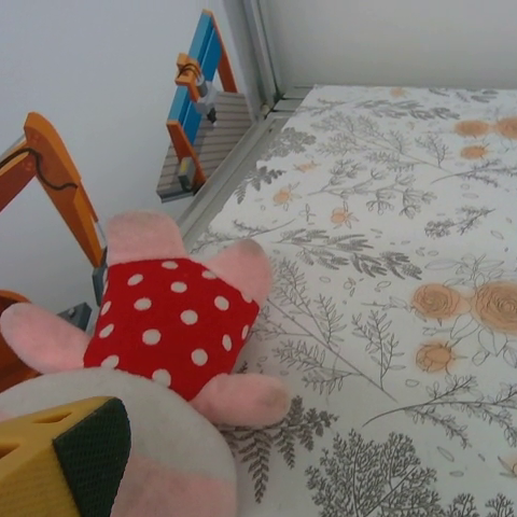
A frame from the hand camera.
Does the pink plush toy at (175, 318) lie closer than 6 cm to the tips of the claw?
No.
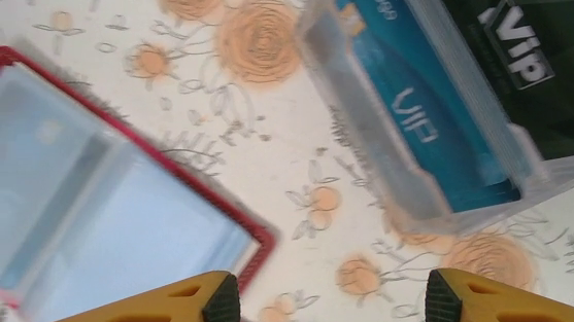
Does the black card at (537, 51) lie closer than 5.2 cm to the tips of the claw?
No.
